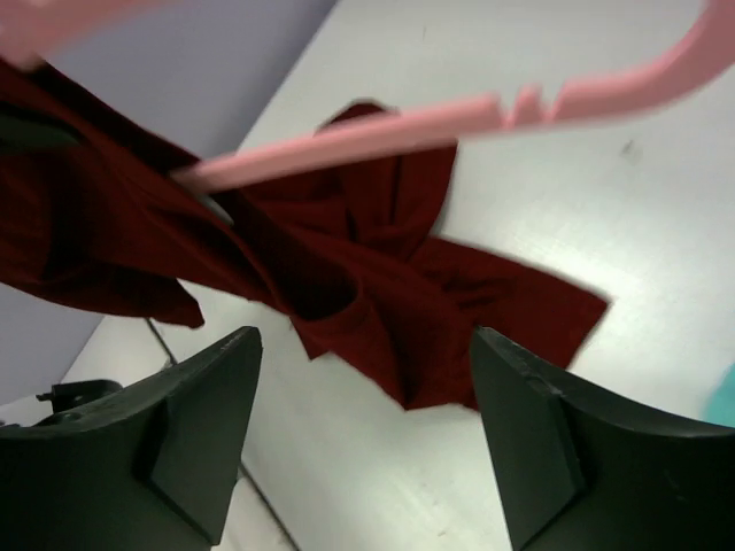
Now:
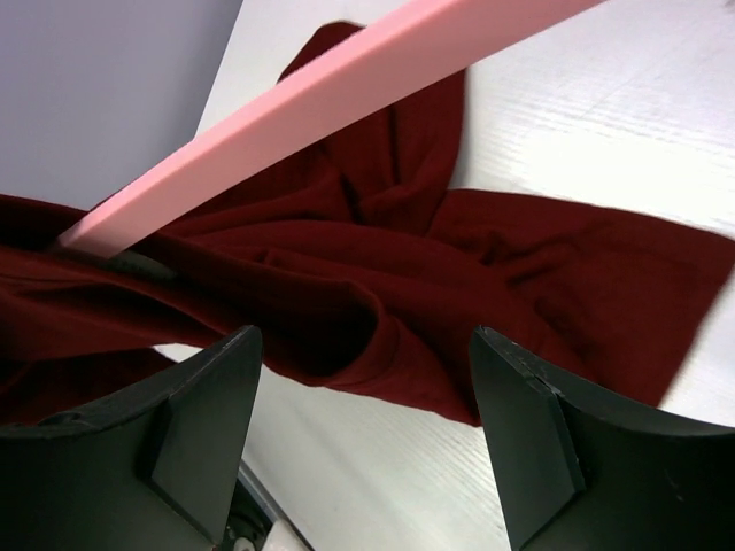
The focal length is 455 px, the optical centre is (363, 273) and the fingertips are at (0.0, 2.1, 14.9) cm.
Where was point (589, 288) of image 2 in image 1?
[510, 317]
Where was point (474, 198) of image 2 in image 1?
[445, 245]
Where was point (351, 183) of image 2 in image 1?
[354, 218]
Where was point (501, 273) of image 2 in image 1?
[453, 298]
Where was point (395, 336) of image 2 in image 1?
[365, 311]
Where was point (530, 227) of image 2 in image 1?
[478, 270]
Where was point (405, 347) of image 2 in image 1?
[370, 321]
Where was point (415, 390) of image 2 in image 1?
[368, 357]
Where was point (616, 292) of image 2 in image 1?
[527, 321]
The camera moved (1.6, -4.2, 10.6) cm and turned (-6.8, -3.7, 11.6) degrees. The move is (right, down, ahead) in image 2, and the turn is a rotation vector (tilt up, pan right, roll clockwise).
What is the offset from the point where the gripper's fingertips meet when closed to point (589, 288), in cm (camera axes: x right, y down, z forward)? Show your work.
Match in image 1: (510, 317)
Lens distortion: small
Without the rotation = (510, 317) rotated by (6.8, 3.7, -11.6) degrees = (543, 229)
Shift in y = 229 - 288 = -59 px
Pixels from centre = 229 - 273 = -44 px
Depth = (focal length * move down - pixels from centre * move ahead) / shift = (455 * (-4.2) - (-44) * 10.6) / (-59) = (-1911 - (-466.4)) / (-59) = -1444.6 / (-59) = 24.5 cm
Right of the camera ~ 12.4 cm
Down from the camera ~ 0.8 cm
Offset = (right, down, depth) - fingertips = (12.4, 0.8, 24.5) - (0.0, 2.1, 14.9) = (12.4, -1.3, 9.6) cm
If I closed now, would that point be between the fingertips? no
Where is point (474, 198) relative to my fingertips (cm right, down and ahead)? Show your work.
Match in image 1: (445, 245)
Lens distortion: small
Without the rotation = (445, 245) rotated by (6.8, 3.7, -11.6) degrees = (464, 170)
Shift in y = 170 - 198 = -28 px
Pixels from centre = 170 - 273 = -103 px
Depth = (focal length * move down - pixels from centre * move ahead) / shift = (455 * (-4.2) - (-103) * 10.6) / (-28) = (-1911 - (-1091.8)) / (-28) = -819.2 / (-28) = 29.3 cm
Right of the camera = (x - centre x) * depth / focal length = (474 - 363) * 29.3 / 455 = 7.1 cm
Down from the camera = (y - centre y) * depth / focal length = (198 - 273) * 29.3 / 455 = -4.8 cm
Offset = (right, down, depth) - fingertips = (7.1, -4.8, 29.3) - (0.0, 2.1, 14.9) = (7.1, -6.9, 14.4) cm
If I closed now, would that point be between the fingertips? no
